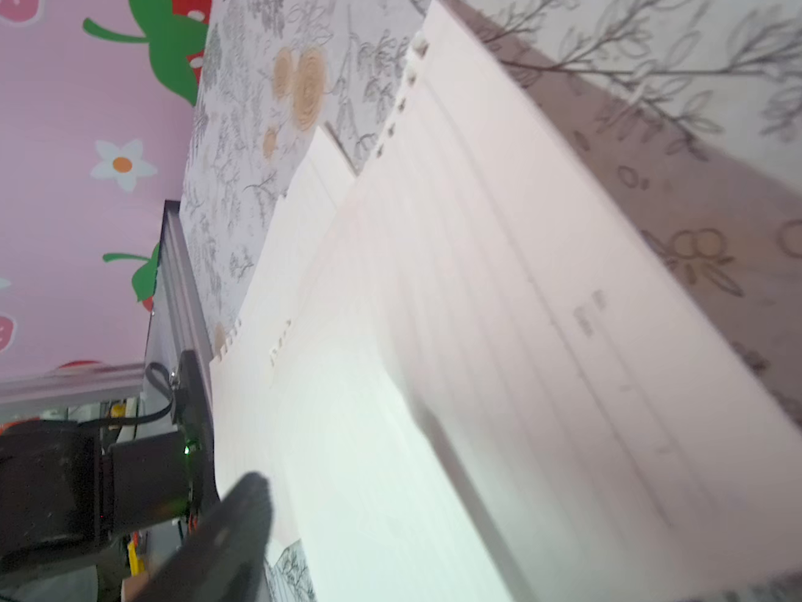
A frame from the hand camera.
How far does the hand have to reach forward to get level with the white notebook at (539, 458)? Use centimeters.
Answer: 0.8 cm.
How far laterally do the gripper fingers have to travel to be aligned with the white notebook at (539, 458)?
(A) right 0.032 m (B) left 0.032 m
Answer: (A) right 0.032 m
